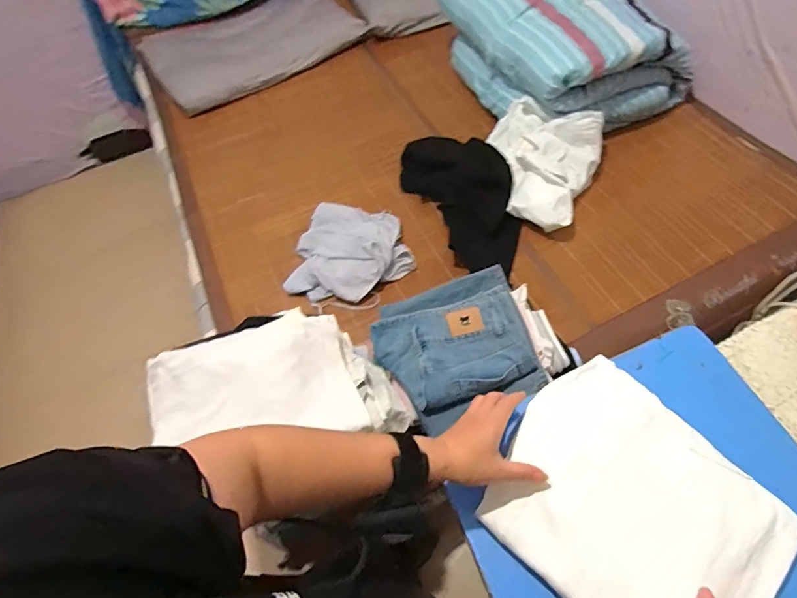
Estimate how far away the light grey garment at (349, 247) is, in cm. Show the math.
Opposite edges: (297, 253), (411, 253)
Real span: about 28.3 cm
Span in the image = 411 - 297 = 114 px
Focal length: about 460 px
Depth = focal length * real span / span in the image = 460 * 28.3 / 114 = 114.2 cm
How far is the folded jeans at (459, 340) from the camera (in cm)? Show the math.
Opposite edges: (376, 364), (516, 304)
Real span: about 27.3 cm
Span in the image = sqrt((516 - 376)^2 + (364 - 304)^2) = 152 px
Depth = focal length * real span / span in the image = 460 * 27.3 / 152 = 82.6 cm
